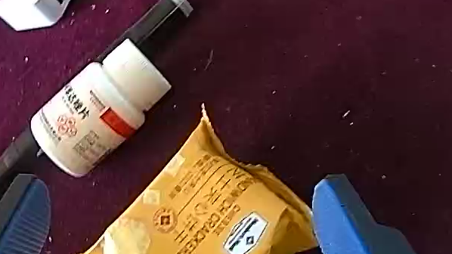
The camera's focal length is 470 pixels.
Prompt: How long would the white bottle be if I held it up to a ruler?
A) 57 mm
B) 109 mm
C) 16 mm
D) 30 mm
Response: A

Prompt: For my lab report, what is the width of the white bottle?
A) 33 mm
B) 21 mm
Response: A

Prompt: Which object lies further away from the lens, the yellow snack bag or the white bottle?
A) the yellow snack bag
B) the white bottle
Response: B

